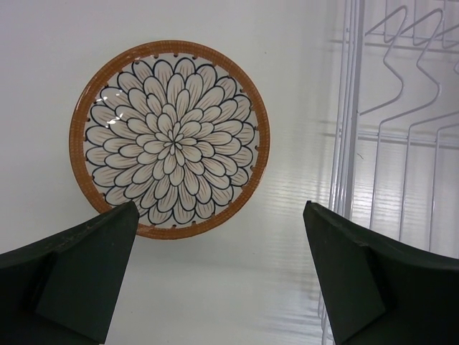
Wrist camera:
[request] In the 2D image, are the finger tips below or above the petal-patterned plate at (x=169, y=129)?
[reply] below
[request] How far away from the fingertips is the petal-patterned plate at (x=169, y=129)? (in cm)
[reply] 18.7
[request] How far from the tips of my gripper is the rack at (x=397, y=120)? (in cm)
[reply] 26.3
